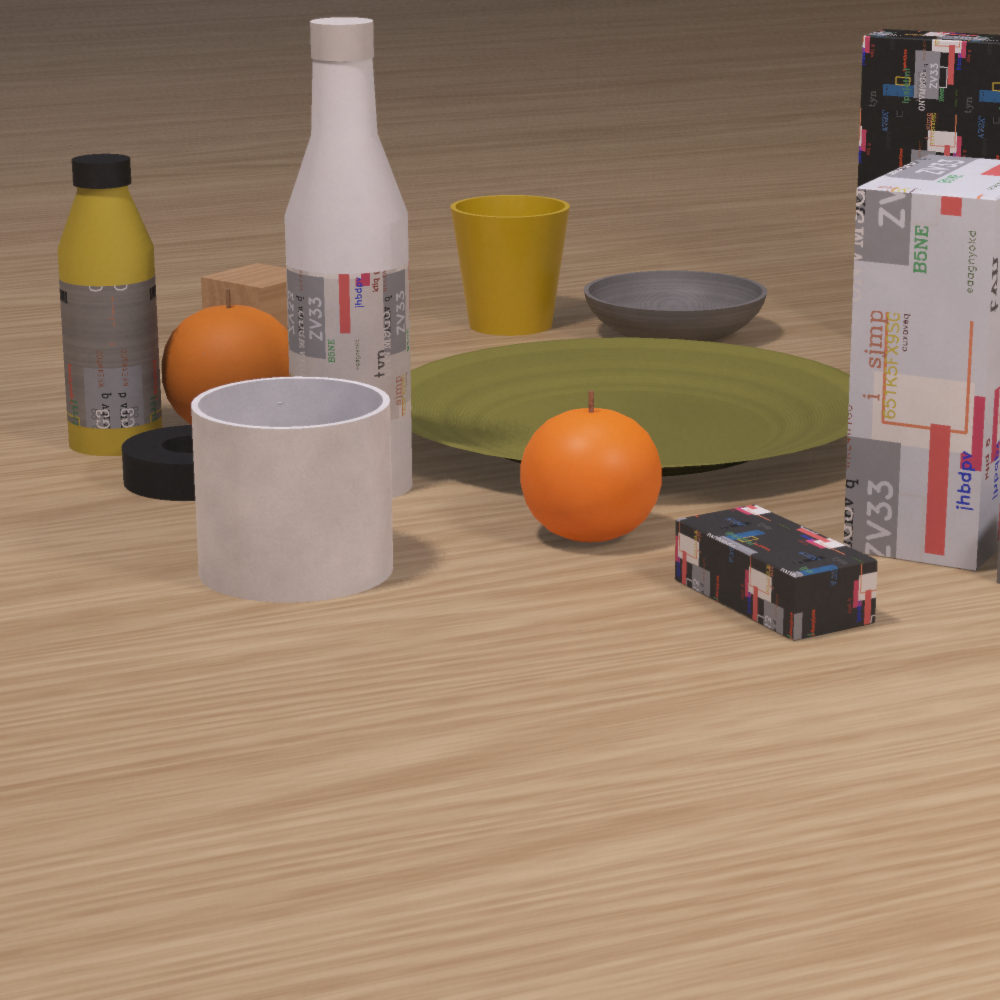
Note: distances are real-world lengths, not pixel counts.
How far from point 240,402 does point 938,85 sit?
0.539 meters

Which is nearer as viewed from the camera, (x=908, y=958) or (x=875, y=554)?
(x=908, y=958)

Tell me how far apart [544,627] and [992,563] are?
8.68 inches

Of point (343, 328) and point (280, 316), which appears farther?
point (280, 316)

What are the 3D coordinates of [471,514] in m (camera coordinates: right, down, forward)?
(-0.014, 0.007, 1.222)

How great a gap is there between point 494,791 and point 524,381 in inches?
21.38

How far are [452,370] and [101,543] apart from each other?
29.8cm

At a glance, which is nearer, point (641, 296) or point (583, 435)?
point (583, 435)

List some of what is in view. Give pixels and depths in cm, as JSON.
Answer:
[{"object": "cup", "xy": [510, 260], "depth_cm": 154.7}]

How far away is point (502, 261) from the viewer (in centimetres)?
154.8

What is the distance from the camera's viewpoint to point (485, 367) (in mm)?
1430

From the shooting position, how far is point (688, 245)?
182.8cm

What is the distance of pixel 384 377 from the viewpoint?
4.026 ft

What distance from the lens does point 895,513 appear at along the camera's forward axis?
1.148 m

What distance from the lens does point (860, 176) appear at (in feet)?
4.992

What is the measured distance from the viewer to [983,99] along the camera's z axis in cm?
147.5

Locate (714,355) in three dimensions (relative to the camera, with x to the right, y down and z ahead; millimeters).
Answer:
(123, -83, 1448)

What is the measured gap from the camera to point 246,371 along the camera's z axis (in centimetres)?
132.0
